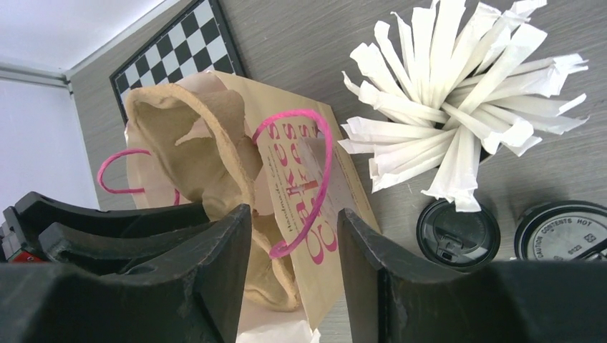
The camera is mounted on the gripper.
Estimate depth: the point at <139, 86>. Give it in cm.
roughly 62.6 cm
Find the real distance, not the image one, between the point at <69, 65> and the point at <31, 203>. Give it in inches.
roughly 30.8 in
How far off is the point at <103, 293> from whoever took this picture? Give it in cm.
roughly 4.2 cm
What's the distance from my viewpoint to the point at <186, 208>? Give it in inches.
roughly 9.3 in
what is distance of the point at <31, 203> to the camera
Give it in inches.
roughly 6.7 in
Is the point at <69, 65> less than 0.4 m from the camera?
no
